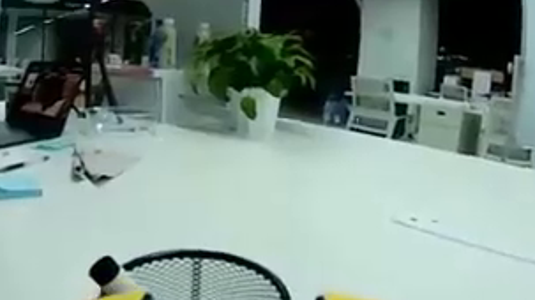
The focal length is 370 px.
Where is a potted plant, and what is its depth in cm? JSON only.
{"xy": [248, 66], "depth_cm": 97.5}
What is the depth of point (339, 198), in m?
0.581
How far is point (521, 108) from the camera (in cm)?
94.8
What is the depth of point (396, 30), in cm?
531.9
